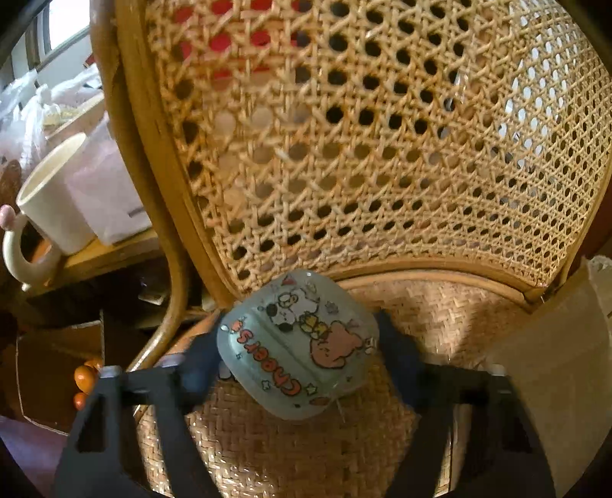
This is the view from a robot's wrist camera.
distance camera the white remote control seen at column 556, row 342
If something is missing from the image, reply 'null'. null
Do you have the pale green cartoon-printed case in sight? Yes
